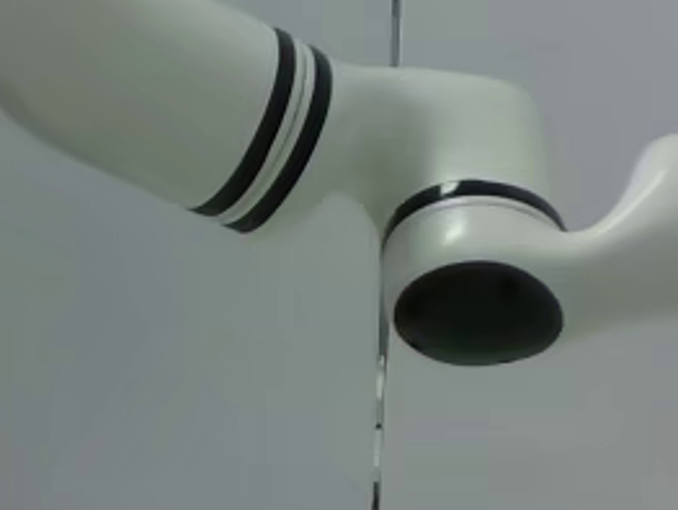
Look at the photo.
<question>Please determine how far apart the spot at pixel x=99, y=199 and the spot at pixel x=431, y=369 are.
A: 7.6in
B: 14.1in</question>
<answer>A</answer>
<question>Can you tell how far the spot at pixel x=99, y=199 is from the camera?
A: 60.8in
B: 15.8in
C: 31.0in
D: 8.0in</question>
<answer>C</answer>
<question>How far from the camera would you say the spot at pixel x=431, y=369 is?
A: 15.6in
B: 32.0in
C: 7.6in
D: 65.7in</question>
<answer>B</answer>
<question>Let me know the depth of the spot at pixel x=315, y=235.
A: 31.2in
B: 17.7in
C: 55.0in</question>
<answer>A</answer>
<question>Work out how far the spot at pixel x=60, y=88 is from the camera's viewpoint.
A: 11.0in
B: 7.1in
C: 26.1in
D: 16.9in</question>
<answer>D</answer>
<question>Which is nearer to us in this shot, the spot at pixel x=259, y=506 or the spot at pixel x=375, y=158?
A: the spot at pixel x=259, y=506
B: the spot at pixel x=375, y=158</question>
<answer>B</answer>
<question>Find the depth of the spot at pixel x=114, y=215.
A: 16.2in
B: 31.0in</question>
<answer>B</answer>
